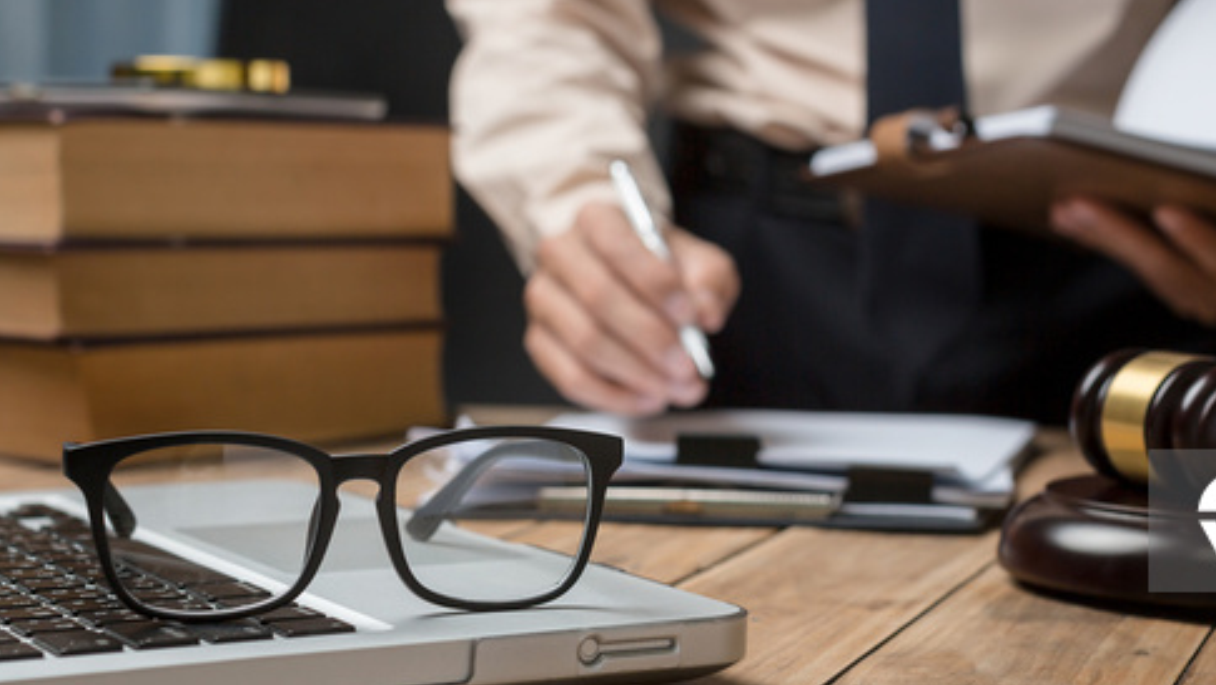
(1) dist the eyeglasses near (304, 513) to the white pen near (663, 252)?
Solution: about 11.6 in
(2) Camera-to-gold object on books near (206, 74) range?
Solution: about 43.6 in
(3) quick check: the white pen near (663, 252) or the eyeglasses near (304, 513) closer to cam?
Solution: the eyeglasses
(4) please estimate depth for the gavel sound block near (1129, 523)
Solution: about 28.9 in
